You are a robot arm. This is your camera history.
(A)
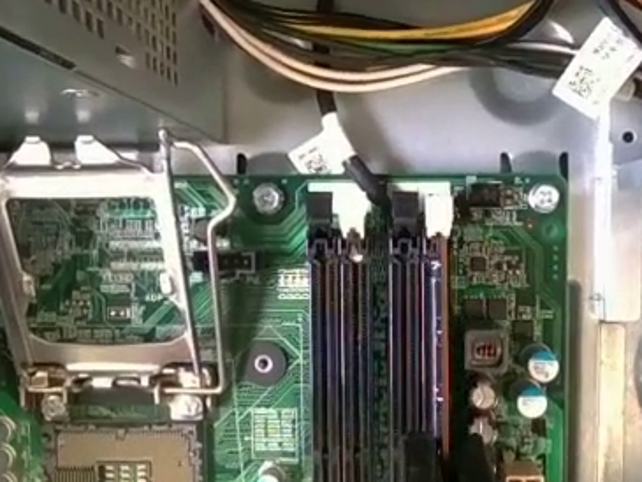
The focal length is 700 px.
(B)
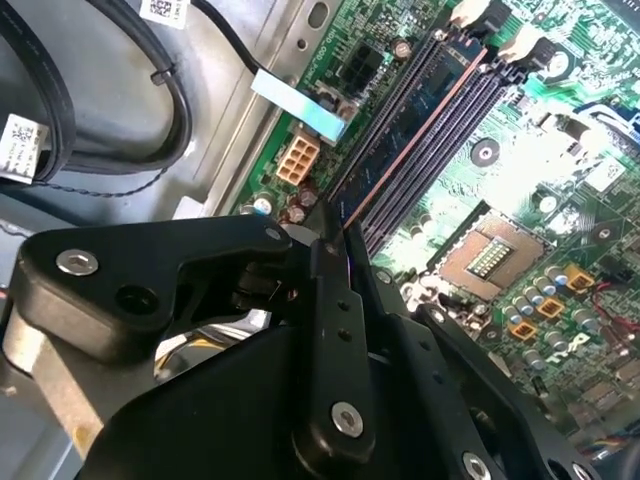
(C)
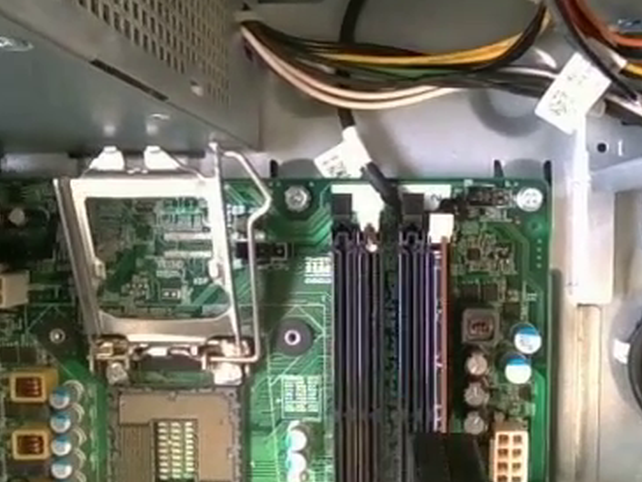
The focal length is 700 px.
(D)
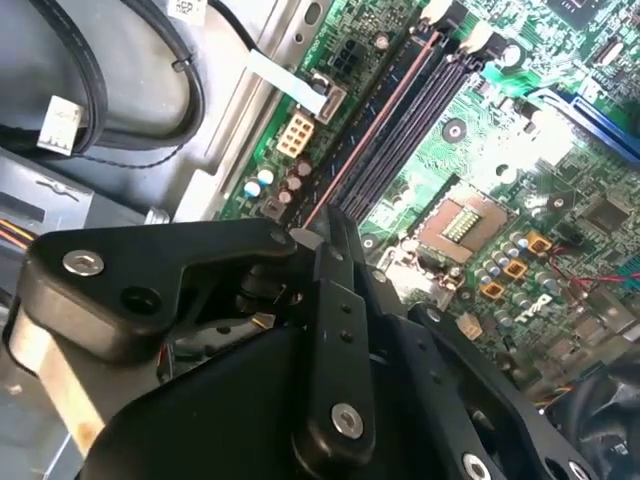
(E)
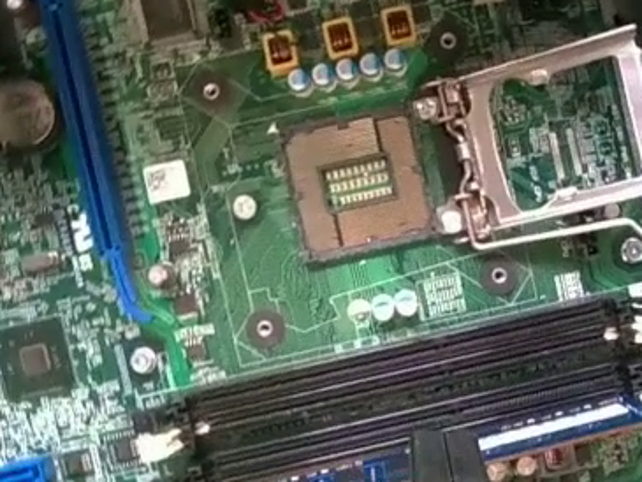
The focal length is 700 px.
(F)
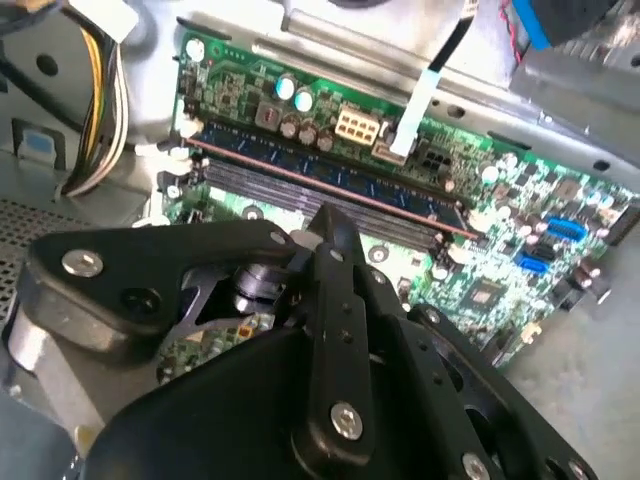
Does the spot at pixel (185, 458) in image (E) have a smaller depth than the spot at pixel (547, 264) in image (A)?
no
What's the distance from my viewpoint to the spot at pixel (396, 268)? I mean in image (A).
approx. 6.6 in
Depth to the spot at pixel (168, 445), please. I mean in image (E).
approx. 8.0 in
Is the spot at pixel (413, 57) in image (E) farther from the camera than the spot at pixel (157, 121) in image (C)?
yes
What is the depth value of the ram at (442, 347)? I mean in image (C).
approx. 7.9 in
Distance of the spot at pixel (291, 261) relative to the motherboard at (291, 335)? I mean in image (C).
approx. 0.9 in
